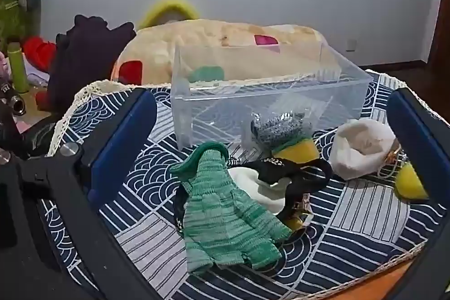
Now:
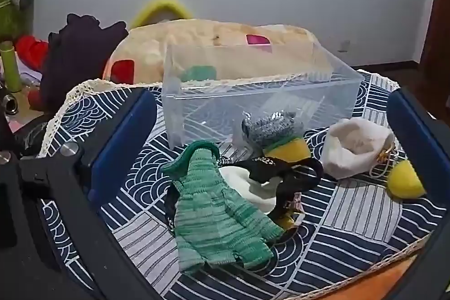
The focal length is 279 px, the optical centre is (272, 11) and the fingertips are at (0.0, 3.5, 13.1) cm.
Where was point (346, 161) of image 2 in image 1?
[354, 161]
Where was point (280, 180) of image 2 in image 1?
[289, 181]
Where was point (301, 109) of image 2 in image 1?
[309, 110]
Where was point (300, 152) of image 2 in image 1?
[308, 152]
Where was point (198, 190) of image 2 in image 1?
[207, 191]
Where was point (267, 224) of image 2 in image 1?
[275, 225]
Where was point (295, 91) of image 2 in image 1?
[303, 91]
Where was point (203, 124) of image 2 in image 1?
[211, 125]
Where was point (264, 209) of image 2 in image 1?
[273, 210]
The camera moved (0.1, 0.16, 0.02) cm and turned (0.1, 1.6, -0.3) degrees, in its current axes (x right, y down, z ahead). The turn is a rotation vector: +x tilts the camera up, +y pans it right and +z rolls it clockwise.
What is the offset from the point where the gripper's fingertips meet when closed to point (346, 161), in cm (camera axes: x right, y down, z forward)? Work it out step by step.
Match in image 1: (354, 161)
Lens distortion: too large to triangulate
Estimated depth: about 24.7 cm
Right of the camera: about 7.5 cm
Down from the camera: about 15.2 cm
From the fingertips = (right, down, depth) - fingertips = (7.5, 15.2, 24.7) - (0.0, 3.5, 13.1) = (7.5, 11.7, 11.6) cm
If I closed now, would that point be between the fingertips? no
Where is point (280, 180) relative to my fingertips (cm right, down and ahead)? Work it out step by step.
Match in image 1: (289, 181)
Lens distortion: too large to triangulate
Estimated depth: about 18.8 cm
Right of the camera: about 0.6 cm
Down from the camera: about 13.2 cm
From the fingertips = (right, down, depth) - fingertips = (0.6, 13.2, 18.8) - (0.0, 3.5, 13.1) = (0.6, 9.7, 5.7) cm
If I closed now, would that point be between the fingertips? no
